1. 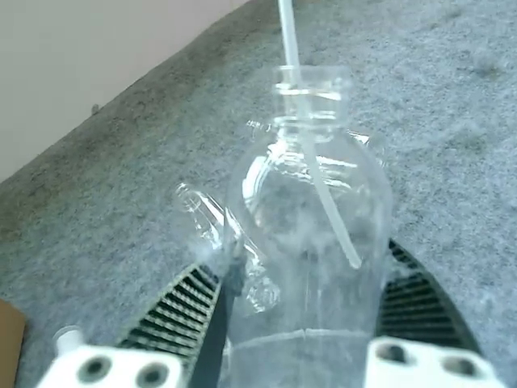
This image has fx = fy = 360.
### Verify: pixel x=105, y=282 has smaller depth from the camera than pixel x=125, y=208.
yes

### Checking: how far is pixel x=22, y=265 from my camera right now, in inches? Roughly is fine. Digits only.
12

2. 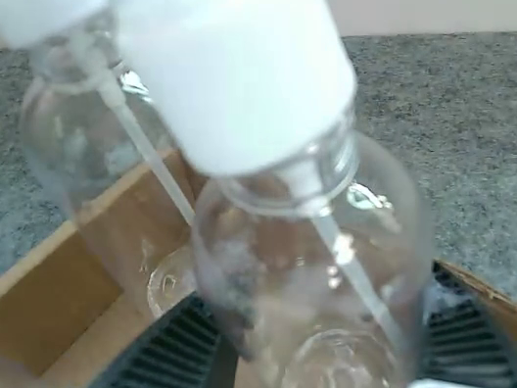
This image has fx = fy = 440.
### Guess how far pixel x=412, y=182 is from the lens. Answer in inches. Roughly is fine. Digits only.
7

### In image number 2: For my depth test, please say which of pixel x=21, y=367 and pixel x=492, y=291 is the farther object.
pixel x=21, y=367

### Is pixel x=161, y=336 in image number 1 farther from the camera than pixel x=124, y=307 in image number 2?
no

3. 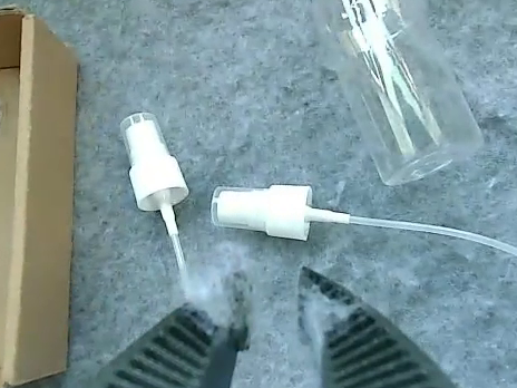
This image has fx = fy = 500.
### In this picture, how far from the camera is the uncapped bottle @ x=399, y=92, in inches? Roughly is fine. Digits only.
9

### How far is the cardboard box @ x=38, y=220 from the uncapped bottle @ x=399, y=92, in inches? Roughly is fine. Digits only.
6

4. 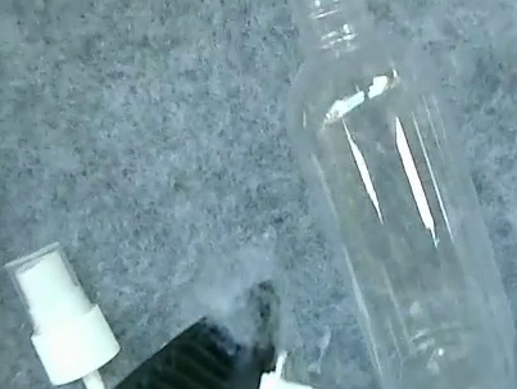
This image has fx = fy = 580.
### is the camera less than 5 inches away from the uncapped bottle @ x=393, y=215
no

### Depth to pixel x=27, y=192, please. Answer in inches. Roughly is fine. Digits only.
7

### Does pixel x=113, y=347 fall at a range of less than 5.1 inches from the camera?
no

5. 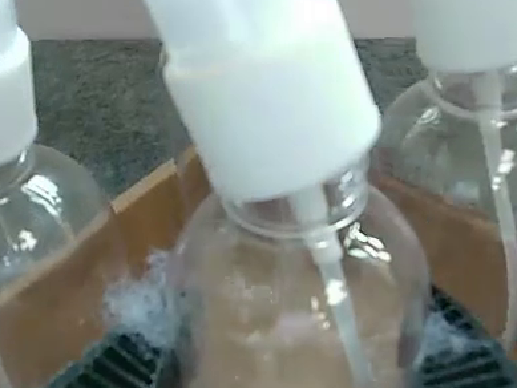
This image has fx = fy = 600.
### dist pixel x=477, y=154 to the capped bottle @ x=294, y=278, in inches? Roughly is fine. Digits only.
2

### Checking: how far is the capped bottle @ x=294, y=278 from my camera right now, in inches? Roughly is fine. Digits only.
3

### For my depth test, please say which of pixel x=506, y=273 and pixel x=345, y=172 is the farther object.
pixel x=506, y=273

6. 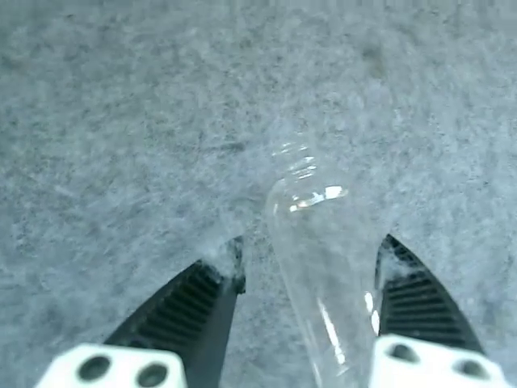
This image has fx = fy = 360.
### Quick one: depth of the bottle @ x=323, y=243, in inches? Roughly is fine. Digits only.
7

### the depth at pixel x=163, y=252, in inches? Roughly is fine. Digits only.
6

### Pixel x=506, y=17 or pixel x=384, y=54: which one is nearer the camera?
pixel x=384, y=54

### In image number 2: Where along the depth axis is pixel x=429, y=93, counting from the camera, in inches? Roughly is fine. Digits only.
9

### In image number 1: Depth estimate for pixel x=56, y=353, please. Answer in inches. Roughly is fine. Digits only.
9

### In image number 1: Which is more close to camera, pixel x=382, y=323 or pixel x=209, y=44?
pixel x=382, y=323

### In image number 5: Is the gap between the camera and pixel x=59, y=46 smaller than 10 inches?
no

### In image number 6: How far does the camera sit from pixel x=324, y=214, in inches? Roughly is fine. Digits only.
7

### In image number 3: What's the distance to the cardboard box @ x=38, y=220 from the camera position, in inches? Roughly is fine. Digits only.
8

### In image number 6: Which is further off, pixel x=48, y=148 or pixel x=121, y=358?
pixel x=48, y=148

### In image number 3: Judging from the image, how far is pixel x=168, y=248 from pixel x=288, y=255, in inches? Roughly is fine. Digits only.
2

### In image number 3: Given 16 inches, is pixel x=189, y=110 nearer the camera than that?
yes

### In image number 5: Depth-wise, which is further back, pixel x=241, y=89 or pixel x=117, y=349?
pixel x=117, y=349

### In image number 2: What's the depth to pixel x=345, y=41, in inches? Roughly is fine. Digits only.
10

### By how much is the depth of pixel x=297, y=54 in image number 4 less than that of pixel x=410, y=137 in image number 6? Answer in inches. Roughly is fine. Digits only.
1

